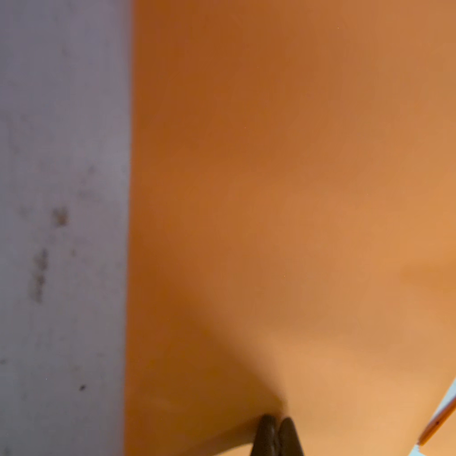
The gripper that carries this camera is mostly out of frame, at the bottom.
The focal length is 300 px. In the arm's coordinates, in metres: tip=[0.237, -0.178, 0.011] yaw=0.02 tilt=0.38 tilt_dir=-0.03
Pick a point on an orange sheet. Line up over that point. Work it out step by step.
Orange sheet: pixel (347, 133)
Going straight down, the gripper lands at: (270, 430)
Gap right in the picture ≈ 0.016 m
Gap up in the picture ≈ 0.083 m
Picture right, in the arm's axes = (cos(yaw), sin(yaw)) = (cos(0.02), sin(0.02)) = (1.000, 0.020)
Picture up, in the arm's axes = (-sin(yaw), cos(yaw)) = (-0.020, 1.000)
Move = gap right · picture right + gap up · picture up = 0.016 · (1.000, 0.020) + 0.083 · (-0.020, 1.000) = (0.014, 0.083) m
New position = tip + move = (0.237, -0.178) + (0.014, 0.083) = (0.251, -0.095) m
Distance to move = √(0.014² + 0.083²) = 0.084 m
Lined up before the move (within 0.02 m)? 0.084 ≥ 0.02, so no
